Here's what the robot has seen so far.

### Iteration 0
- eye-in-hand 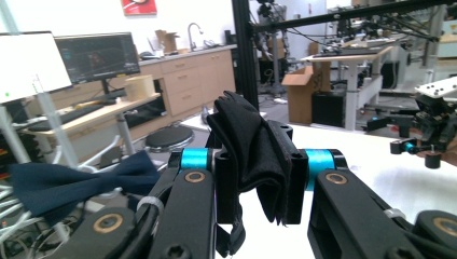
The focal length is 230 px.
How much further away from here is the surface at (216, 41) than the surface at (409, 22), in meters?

The difference in camera distance, the surface at (216, 41) minus the surface at (409, 22), is 2.27 m.

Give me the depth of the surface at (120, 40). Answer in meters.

The surface at (120, 40) appears at a camera distance of 1.81 m.

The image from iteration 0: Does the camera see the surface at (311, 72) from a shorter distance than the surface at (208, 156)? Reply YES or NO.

NO.


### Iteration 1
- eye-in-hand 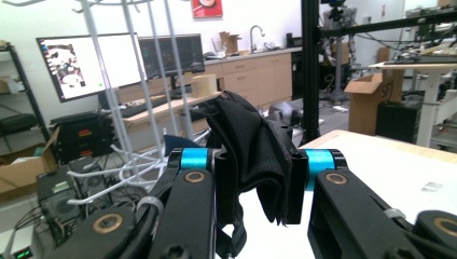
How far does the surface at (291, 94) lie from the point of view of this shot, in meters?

The camera's distance to the surface at (291, 94) comes out to 3.79 m.

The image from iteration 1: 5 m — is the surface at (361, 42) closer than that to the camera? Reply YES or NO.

YES.


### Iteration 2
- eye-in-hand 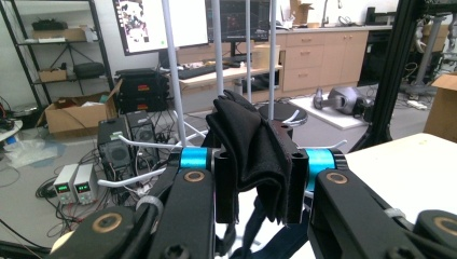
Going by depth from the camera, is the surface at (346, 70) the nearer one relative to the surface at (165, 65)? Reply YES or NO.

NO.

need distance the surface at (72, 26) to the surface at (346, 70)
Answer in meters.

The surface at (72, 26) and the surface at (346, 70) are 3.39 m apart.

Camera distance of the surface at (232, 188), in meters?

In this image, the depth of the surface at (232, 188) is roughly 0.09 m.

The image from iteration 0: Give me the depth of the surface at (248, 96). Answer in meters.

The estimated depth of the surface at (248, 96) from the camera is 1.61 m.

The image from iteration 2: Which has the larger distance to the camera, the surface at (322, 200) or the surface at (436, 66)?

Comparing the surface at (436, 66) and the surface at (322, 200), the more distant object is the surface at (436, 66).

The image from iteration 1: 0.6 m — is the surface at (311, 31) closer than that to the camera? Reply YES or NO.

NO.

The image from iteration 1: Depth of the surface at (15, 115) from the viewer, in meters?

The camera depth at the surface at (15, 115) is 2.28 m.

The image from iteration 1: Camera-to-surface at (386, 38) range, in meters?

The surface at (386, 38) is at a depth of 4.11 m.

